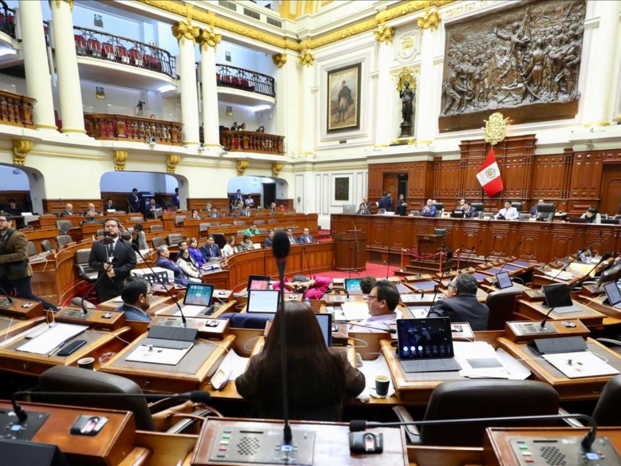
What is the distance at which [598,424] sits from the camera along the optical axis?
156 centimetres

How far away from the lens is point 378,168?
12628 mm

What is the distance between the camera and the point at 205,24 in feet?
38.5

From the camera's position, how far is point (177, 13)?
11.0 m

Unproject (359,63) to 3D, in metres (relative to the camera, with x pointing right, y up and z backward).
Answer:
(1.85, 6.46, -13.09)

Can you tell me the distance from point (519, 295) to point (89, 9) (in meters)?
15.6

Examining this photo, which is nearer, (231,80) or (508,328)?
(508,328)

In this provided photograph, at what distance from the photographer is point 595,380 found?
6.28 feet

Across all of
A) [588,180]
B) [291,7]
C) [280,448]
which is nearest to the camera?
[280,448]

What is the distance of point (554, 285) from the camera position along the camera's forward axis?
3.14 m

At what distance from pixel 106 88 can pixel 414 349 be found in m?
14.5

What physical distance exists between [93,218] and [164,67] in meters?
6.97

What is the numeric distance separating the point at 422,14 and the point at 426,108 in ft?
9.73

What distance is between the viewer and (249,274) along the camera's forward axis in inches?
275

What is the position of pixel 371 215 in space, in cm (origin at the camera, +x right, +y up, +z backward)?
(177, 51, -999)

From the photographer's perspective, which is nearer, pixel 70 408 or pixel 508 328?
pixel 70 408

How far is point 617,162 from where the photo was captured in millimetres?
8645

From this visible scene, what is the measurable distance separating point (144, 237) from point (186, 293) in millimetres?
3944

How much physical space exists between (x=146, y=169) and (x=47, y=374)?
10868 millimetres

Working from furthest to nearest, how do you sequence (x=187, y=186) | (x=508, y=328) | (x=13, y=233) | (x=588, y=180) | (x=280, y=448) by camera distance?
(x=187, y=186), (x=588, y=180), (x=13, y=233), (x=508, y=328), (x=280, y=448)

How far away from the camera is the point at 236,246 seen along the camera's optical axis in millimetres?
7405

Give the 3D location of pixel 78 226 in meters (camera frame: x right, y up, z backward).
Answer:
(-5.53, 0.14, -7.85)

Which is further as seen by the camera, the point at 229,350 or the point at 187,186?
the point at 187,186
